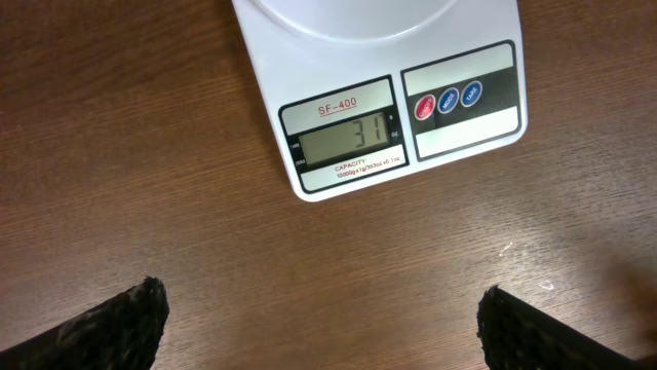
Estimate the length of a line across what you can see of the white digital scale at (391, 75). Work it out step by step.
Physical size ≈ 15.7 cm
Opposite edges: (264, 100), (526, 100)
Size in pixels = 526 - 264 = 262 px
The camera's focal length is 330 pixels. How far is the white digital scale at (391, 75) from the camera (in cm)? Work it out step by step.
Distance from the camera = focal length · physical size / size in pixels = 330 · 15.7 / 262 = 19.8 cm
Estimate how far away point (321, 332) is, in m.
0.244
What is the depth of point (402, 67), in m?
0.189
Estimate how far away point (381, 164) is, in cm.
20.6
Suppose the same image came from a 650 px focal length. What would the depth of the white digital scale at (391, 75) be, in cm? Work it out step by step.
Distance from the camera = focal length · physical size / size in pixels = 650 · 15.7 / 262 = 39.0 cm
